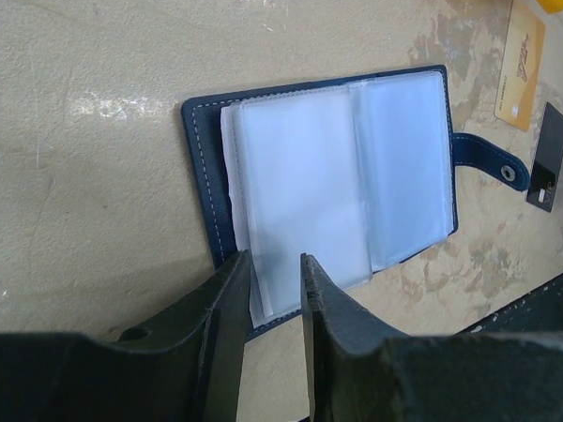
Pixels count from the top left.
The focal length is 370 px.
forward distance from the gripper tips along the approach axis to the amber credit card at (524, 42)	19 centimeters
forward distance from the gripper tips along the approach axis to the wallet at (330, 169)	4 centimeters
forward distance from the gripper tips along the approach axis to the dark credit card at (555, 126)	18 centimeters
